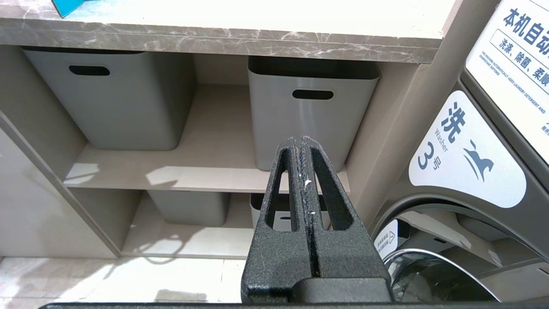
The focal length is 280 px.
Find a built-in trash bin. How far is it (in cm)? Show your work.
Pixel: (309, 92)
Opposite edges: (252, 112), (362, 117)
Size in the image = sqrt((362 - 252)^2 + (117 - 112)^2) = 110 px
Physical size: about 22.9 cm
Depth = focal length * physical size / size in the image = 280 * 22.9 / 110 = 58.3 cm
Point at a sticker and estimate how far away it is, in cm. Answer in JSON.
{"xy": [464, 162], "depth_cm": 29.9}
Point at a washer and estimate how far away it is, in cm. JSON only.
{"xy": [464, 211], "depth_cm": 30.1}
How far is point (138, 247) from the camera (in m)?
1.00
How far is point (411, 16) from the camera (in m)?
0.41
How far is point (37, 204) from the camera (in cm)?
72.8
